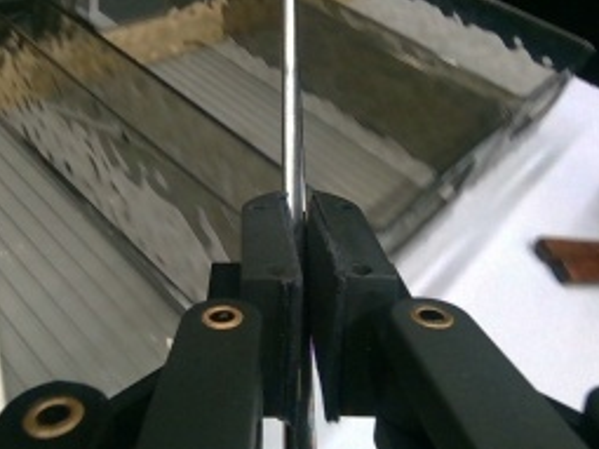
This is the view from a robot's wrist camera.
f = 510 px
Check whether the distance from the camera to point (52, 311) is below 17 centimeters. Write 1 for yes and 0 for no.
0
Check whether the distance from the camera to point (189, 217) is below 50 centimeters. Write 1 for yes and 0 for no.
1
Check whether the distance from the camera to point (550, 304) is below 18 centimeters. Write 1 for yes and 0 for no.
0
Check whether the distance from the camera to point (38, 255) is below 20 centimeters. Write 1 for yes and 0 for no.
0
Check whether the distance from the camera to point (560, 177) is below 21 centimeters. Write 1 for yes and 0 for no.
0
